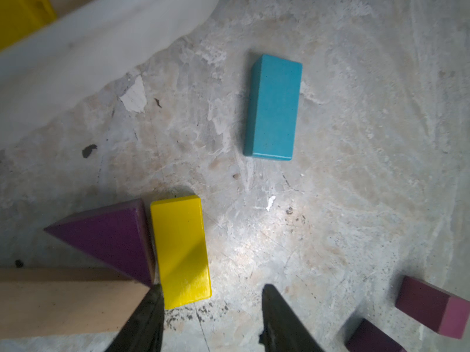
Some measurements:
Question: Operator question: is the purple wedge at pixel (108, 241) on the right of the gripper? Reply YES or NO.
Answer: NO

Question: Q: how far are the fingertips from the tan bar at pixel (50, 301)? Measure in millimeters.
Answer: 88 millimeters

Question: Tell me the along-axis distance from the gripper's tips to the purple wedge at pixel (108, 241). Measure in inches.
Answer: 0.4 inches

